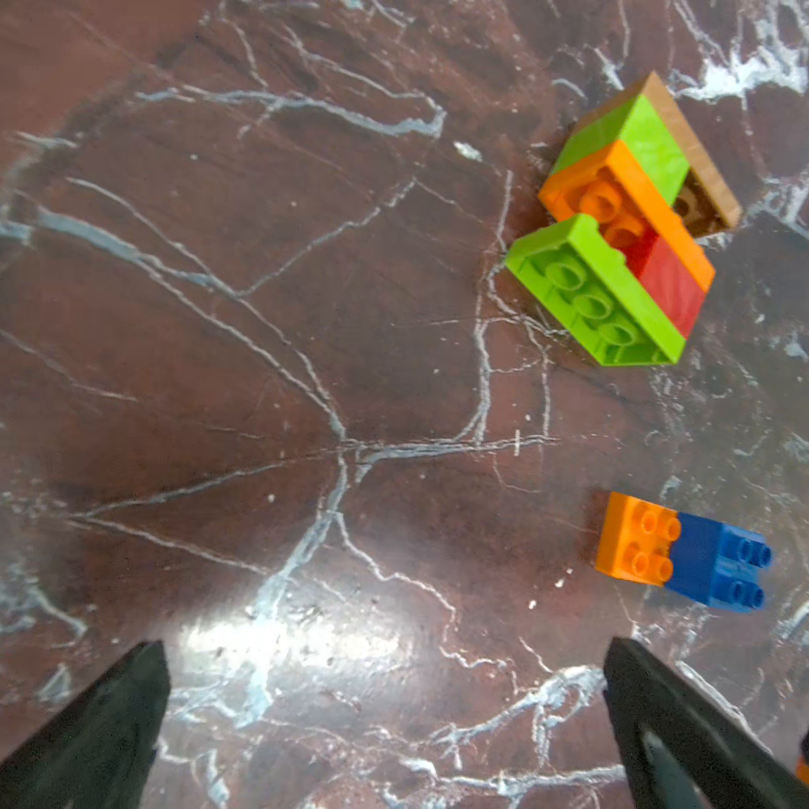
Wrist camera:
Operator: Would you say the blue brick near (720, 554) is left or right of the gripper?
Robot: right
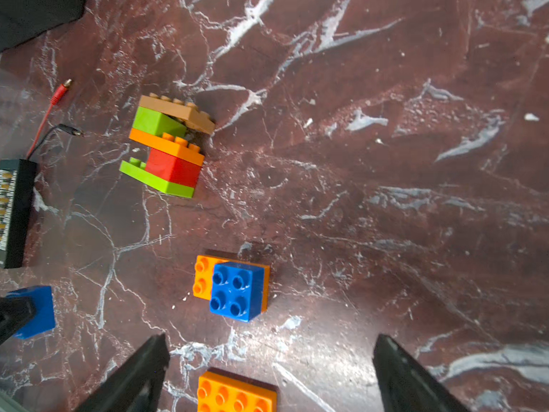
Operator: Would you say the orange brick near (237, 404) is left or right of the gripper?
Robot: left
